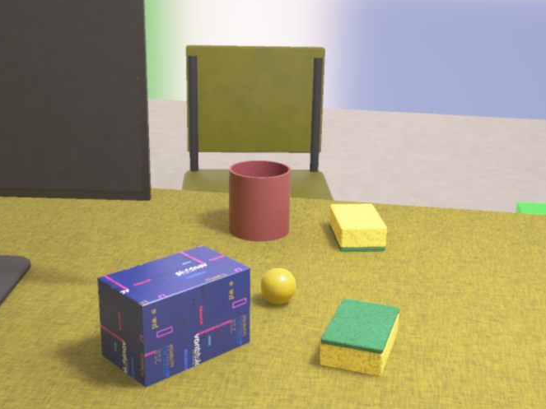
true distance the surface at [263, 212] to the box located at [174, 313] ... 0.369 m.
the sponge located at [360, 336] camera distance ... 0.779 m.
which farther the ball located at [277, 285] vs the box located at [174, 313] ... The ball.
